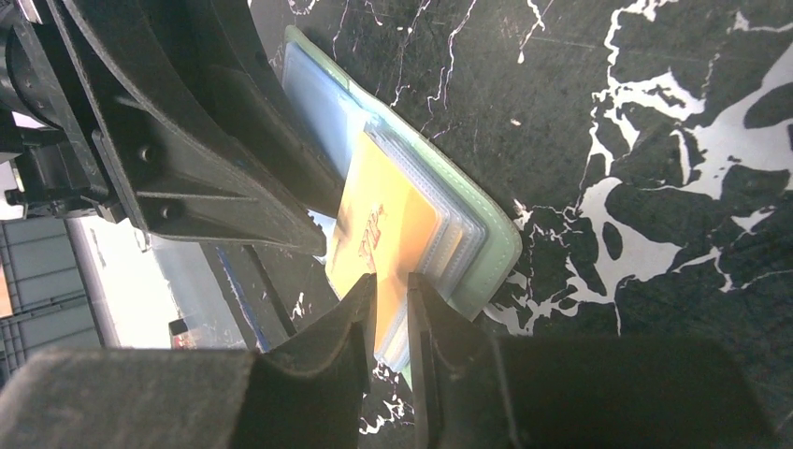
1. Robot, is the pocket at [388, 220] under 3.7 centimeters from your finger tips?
Yes
